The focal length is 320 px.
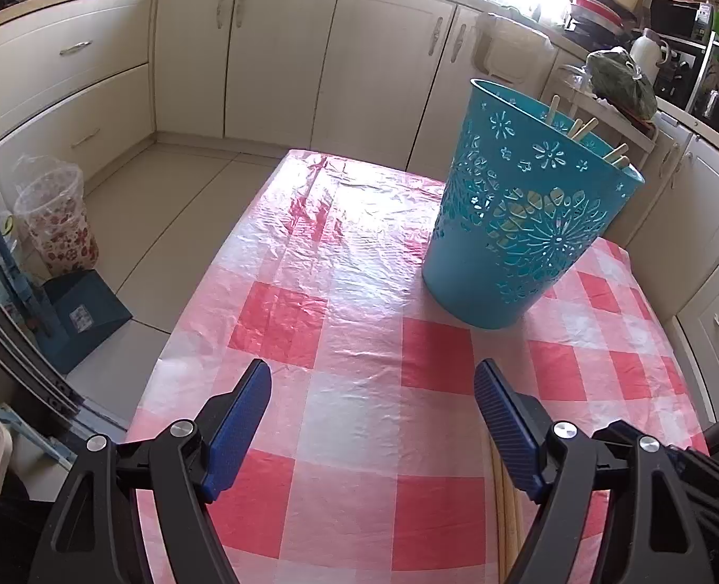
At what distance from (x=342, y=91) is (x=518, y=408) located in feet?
3.693

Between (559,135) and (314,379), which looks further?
(314,379)

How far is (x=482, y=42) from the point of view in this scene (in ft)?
2.333

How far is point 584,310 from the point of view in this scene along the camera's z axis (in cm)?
28.1

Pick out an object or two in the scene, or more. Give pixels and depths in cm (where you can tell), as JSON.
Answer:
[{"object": "small patterned waste basket", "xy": [57, 221]}, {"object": "pale tiled floor", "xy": [163, 200], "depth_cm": 91.4}]

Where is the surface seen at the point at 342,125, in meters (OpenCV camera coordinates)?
(-0.065, -0.589, 1.044)

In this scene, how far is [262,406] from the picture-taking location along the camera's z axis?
0.110 metres

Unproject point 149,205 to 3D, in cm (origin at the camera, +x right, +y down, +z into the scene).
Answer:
(-70.2, -28.0, 88.9)

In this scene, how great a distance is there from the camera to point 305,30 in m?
0.792

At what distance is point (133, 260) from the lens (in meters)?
0.731

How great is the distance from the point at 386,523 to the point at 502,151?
20.6 centimetres

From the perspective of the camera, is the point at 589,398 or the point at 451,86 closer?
the point at 589,398

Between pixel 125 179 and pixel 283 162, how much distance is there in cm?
107.0

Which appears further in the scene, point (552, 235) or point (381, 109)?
point (381, 109)

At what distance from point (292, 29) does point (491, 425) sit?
117.0 cm

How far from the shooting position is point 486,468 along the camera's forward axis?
0.164 metres

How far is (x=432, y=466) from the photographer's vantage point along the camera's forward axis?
162mm

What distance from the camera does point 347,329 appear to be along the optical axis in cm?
21.5
